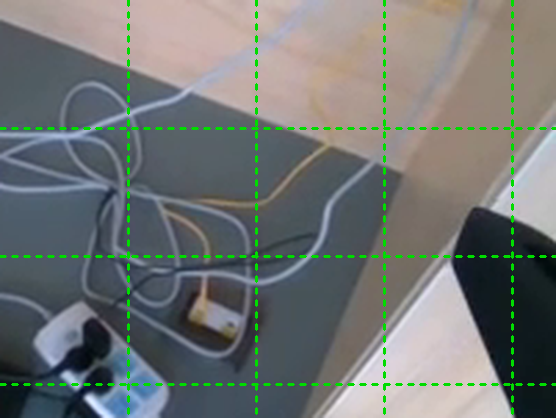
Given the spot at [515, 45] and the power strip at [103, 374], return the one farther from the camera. The power strip at [103, 374].
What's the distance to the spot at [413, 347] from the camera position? About 787 millimetres.
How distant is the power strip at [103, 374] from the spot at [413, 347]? About 412 millimetres.
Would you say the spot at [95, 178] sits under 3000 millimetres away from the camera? Yes.
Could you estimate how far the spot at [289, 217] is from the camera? About 1216 millimetres.
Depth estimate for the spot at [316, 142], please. About 1278 millimetres.
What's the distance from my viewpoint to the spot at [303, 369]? About 1130 millimetres.
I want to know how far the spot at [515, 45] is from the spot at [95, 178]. About 564 millimetres.
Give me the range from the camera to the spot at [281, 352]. About 1134 millimetres.
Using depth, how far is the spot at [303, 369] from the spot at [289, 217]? About 201 millimetres.
